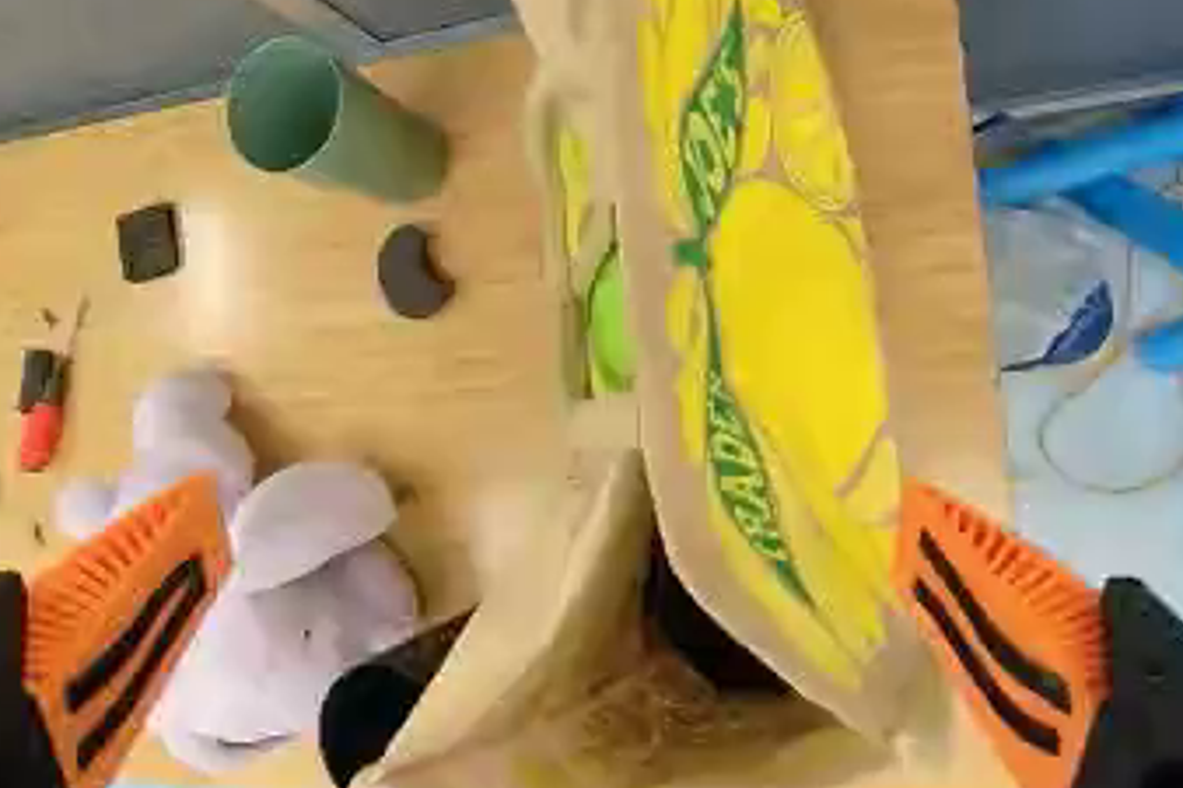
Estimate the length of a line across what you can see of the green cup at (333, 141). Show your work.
Physical size ≈ 7.6 cm
Edges: (323, 185), (350, 69)
Size in pixels = √((350 − 323)² + (185 − 69)²) = 119 px
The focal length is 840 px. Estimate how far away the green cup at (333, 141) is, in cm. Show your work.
Distance = focal length × physical size ÷ size in pixels = 840 × 7.6 ÷ 119 = 53.6 cm
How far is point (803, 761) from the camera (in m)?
0.293
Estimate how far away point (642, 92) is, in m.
0.344
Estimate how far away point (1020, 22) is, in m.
0.840
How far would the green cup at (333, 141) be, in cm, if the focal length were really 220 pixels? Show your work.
Distance = focal length × physical size ÷ size in pixels = 220 × 7.6 ÷ 119 = 14.1 cm
